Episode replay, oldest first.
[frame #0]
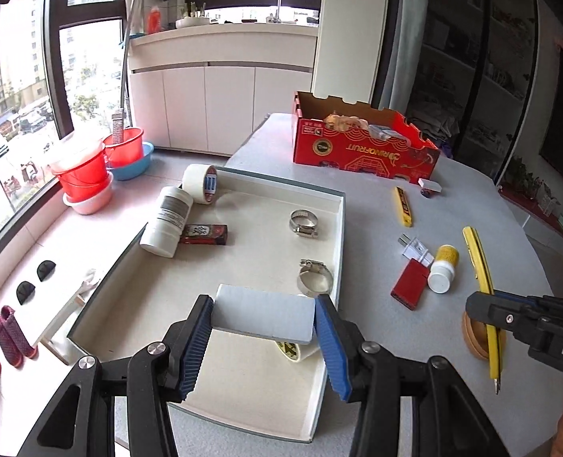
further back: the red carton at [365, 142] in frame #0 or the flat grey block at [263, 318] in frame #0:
red carton
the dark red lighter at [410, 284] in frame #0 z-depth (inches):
10
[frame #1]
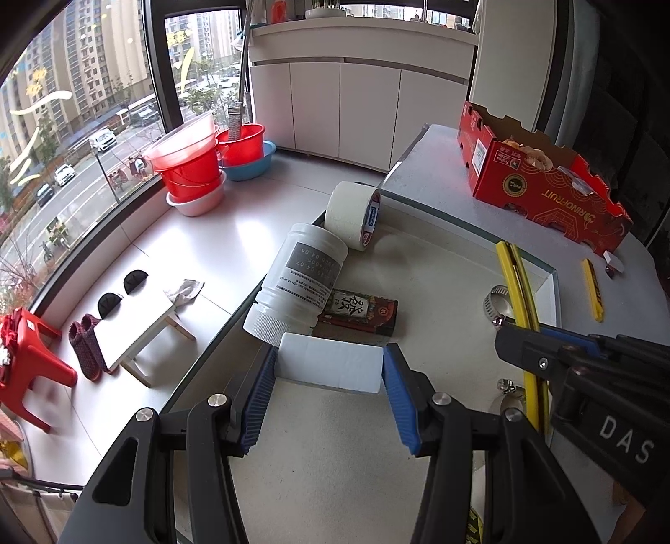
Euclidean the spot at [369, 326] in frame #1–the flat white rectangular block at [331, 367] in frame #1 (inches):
2
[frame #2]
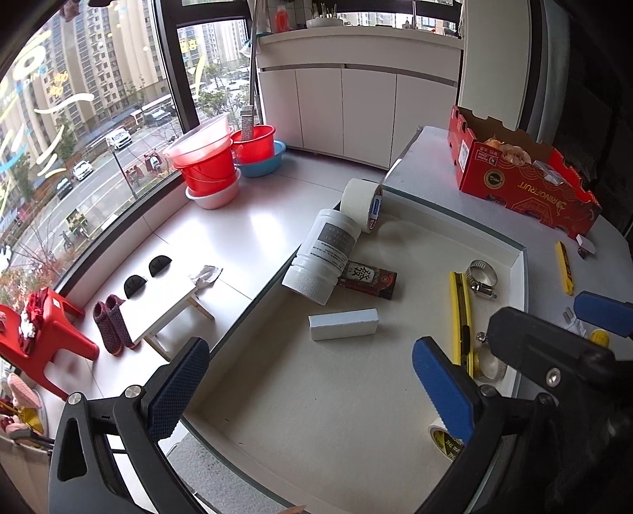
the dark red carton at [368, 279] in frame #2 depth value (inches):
8
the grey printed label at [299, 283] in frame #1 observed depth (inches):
5
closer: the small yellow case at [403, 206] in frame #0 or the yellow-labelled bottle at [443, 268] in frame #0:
yellow-labelled bottle
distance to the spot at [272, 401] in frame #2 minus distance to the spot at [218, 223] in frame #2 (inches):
-38
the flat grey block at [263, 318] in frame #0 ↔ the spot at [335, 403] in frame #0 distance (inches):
5
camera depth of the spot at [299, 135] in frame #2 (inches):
54
